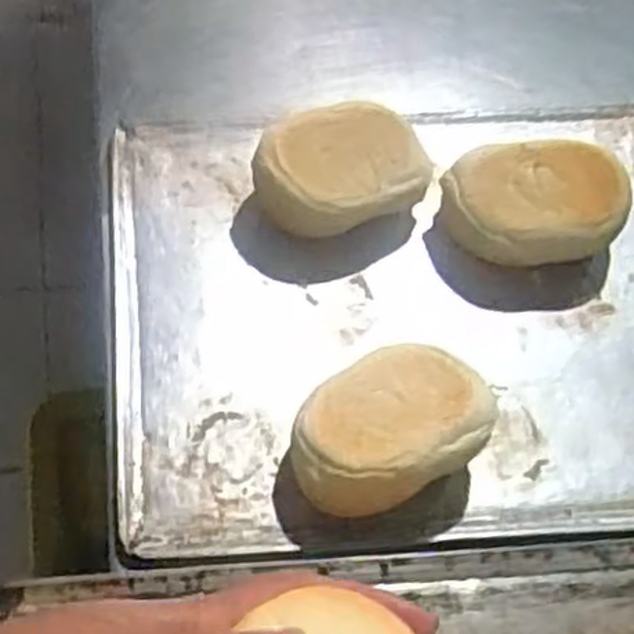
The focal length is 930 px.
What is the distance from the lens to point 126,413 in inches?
21.54

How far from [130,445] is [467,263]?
0.26m

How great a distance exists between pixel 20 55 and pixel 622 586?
4.818ft

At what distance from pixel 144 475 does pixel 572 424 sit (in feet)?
0.85

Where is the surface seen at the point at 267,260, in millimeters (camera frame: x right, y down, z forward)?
(-35, -38, 629)

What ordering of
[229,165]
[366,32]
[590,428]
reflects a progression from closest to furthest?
[590,428], [229,165], [366,32]

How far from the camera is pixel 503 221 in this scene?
2.018ft

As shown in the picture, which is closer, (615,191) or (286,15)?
(615,191)

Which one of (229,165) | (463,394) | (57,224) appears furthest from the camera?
(57,224)

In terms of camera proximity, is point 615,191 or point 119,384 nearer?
point 119,384

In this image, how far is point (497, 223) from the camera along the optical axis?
0.61 m

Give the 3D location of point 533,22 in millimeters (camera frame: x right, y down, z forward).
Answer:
(177, -244, 797)

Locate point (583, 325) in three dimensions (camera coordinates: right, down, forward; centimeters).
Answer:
(17.2, 0.5, 63.4)

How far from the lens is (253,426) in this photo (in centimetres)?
55.8

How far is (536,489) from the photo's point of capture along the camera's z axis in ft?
1.84

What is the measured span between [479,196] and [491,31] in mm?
231

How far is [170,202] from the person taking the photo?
2.114ft

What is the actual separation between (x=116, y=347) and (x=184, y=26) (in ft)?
0.98

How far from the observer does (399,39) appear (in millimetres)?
760

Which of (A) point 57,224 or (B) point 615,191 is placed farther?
(A) point 57,224

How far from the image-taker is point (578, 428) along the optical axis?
1.922 feet

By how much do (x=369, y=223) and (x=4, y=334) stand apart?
37.76 inches

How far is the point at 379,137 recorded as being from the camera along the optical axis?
2.060 feet
